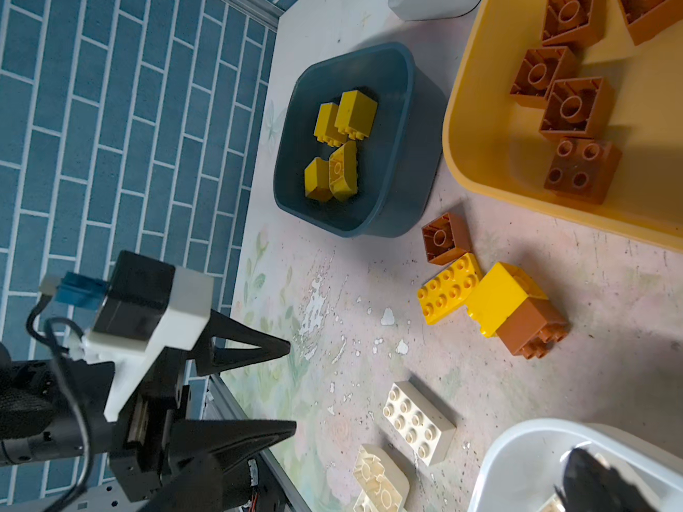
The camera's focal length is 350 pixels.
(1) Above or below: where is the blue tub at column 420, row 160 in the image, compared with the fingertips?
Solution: In the image, the blue tub at column 420, row 160 is above the fingertips.
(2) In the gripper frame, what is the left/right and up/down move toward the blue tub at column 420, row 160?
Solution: 36 millimeters right and 28 millimeters up to line up with the blue tub at column 420, row 160.
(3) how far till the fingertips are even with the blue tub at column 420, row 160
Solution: About 257 millimeters, forward only.
